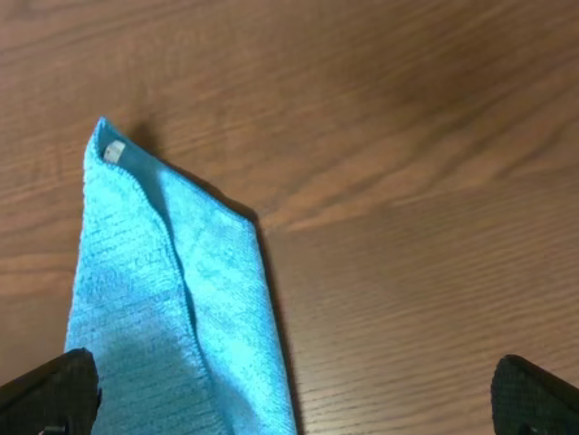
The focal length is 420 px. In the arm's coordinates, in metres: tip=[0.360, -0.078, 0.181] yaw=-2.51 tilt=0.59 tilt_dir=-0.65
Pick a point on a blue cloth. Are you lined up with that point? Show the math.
Blue cloth: pixel (172, 318)
Where the gripper would land: (345, 323)
Gap right in the picture ≈ -0.119 m
Gap up in the picture ≈ 0.002 m
Picture right, in the arm's axes = (cos(yaw), sin(yaw)) = (cos(-2.51), sin(-2.51)) = (-0.807, -0.590)
Picture up, in the arm's axes = (-sin(yaw), cos(yaw)) = (0.590, -0.807)
Move = gap right · picture right + gap up · picture up = -0.119 · (-0.807, -0.590) + 0.002 · (0.590, -0.807) = (0.097, 0.069) m
Target = tip + move = (0.360, -0.078) + (0.097, 0.069) = (0.457, -0.009) m
Length of the move = √(0.097² + 0.069²) = 0.119 m
Lined up (within 0.02 m)? 0.119 ≥ 0.02, so no
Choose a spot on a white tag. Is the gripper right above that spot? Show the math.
White tag: pixel (114, 149)
Where the gripper would land: (345, 323)
Gap right in the picture ≈ -0.159 m
Gap up in the picture ≈ 0.119 m
Picture right, in the arm's axes = (cos(yaw), sin(yaw)) = (cos(-2.51), sin(-2.51)) = (-0.807, -0.590)
Picture up, in the arm's axes = (-sin(yaw), cos(yaw)) = (0.590, -0.807)
Move = gap right · picture right + gap up · picture up = -0.159 · (-0.807, -0.590) + 0.119 · (0.590, -0.807) = (0.199, -0.002) m
Target = tip + move = (0.360, -0.078) + (0.199, -0.002) = (0.559, -0.080) m
Length of the move = √(0.199² + (-0.002)²) = 0.199 m
Lined up (within 0.02 m)? 0.199 ≥ 0.02, so no
